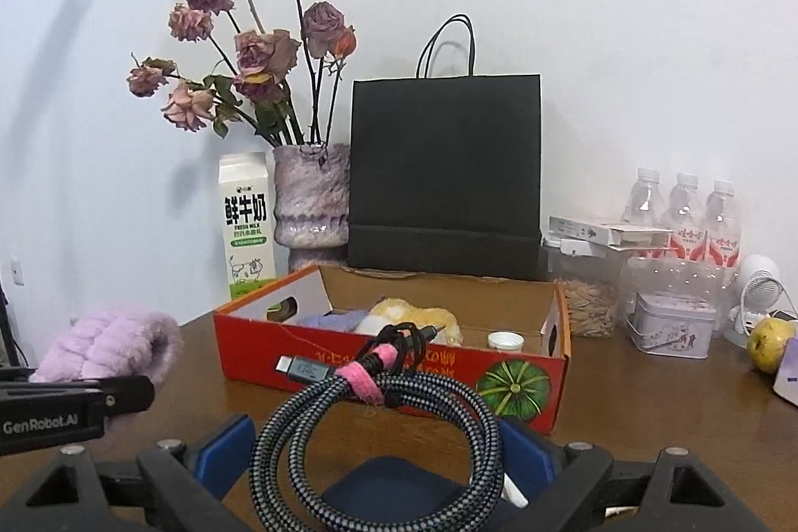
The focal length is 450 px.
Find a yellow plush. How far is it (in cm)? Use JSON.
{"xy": [392, 309], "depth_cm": 46.8}
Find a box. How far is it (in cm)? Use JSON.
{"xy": [243, 175], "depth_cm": 58.5}
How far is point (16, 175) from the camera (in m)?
1.053
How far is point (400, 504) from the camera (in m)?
0.229
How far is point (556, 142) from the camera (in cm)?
56.6
